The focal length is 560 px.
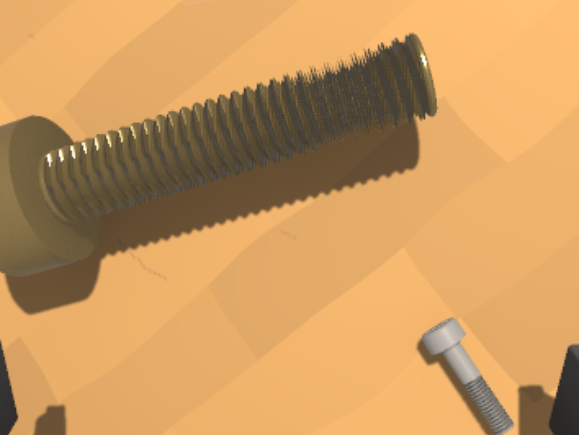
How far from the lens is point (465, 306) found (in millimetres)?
139

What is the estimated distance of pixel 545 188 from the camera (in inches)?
5.46

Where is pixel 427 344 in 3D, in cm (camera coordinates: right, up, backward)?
(3.2, -3.0, -13.3)

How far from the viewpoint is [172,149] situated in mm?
129

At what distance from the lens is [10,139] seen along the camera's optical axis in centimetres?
12.7

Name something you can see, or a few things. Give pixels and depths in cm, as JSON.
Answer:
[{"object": "bolt", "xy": [466, 372], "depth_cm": 13.1}]

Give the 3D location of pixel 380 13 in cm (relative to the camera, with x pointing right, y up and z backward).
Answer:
(2.4, 5.4, -15.0)

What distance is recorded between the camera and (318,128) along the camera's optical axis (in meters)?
0.127

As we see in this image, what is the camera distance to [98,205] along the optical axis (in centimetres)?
13.7

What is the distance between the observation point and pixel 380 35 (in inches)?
5.90

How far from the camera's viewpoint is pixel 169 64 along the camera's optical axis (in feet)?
0.526
